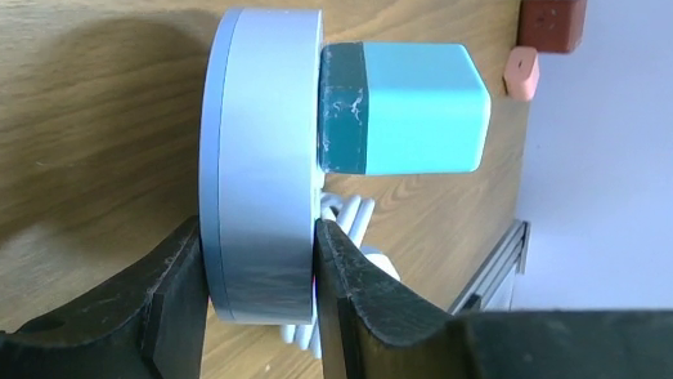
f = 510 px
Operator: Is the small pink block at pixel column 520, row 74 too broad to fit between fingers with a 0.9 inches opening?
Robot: yes
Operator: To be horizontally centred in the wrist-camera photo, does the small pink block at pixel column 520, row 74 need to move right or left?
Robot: left
